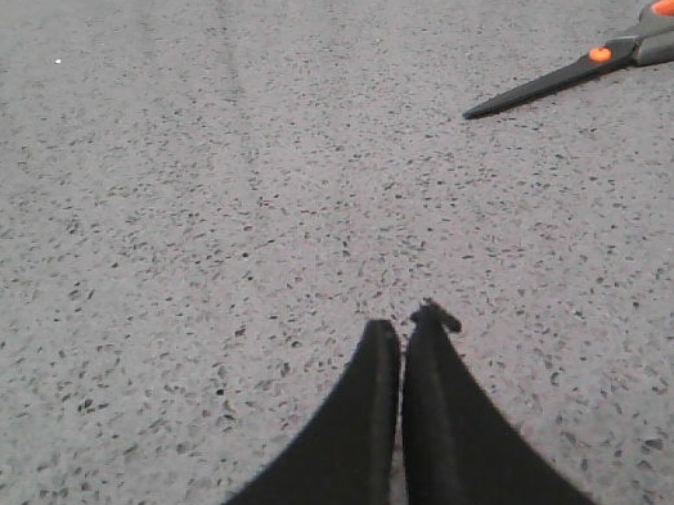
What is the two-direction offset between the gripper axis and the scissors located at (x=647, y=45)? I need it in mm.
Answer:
right by 121 mm; up by 27 mm
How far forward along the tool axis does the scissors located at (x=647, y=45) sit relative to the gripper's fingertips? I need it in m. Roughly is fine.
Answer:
around 0.21 m
